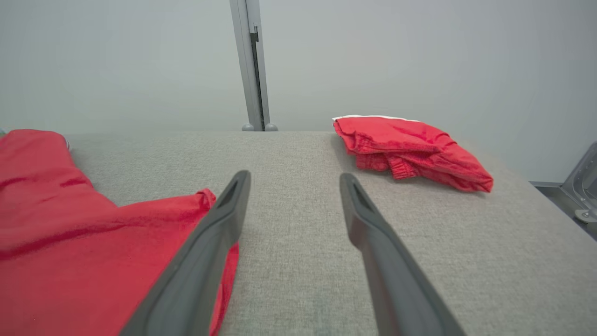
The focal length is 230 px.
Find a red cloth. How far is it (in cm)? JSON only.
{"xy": [399, 145], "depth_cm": 24.1}
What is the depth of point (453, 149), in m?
0.250
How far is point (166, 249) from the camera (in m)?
0.166
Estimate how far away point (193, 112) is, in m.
0.672
